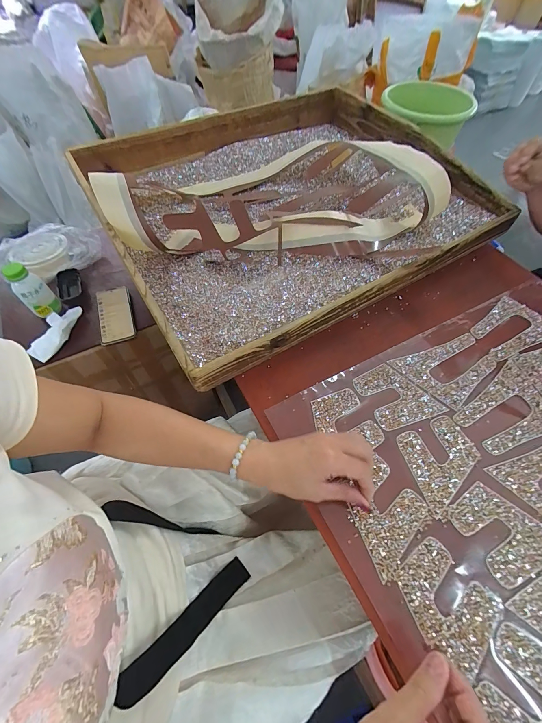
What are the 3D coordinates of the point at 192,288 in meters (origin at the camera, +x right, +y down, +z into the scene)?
(-0.136, -0.126, 0.529)

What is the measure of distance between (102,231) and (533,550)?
3.635 feet

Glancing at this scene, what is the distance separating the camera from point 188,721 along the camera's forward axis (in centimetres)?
31.7

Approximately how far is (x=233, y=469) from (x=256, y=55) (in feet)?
5.523

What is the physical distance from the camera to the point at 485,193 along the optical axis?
0.638m

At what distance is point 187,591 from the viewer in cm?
36.7

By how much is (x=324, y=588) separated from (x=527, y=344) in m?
0.477

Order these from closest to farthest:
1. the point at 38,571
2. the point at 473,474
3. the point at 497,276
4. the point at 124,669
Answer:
the point at 38,571
the point at 124,669
the point at 473,474
the point at 497,276

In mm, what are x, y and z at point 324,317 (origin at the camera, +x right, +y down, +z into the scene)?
(82, -68, 471)

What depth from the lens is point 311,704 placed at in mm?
367

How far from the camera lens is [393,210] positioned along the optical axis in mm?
660

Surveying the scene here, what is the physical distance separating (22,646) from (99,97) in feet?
8.159

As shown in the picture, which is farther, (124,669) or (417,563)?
(417,563)

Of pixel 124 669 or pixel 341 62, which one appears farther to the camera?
pixel 341 62

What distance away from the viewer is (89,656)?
20.2cm

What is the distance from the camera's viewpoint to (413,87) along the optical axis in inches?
41.80

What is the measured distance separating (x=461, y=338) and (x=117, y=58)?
203.8cm

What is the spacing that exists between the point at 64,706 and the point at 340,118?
1.158m

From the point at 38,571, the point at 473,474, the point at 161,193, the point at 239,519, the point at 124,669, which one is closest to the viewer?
the point at 38,571

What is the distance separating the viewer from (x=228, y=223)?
2.077 feet

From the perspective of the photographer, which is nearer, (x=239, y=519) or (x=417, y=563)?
(x=417, y=563)

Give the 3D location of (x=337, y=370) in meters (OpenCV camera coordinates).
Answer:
(0.102, 0.014, 0.466)

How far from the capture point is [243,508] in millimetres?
502
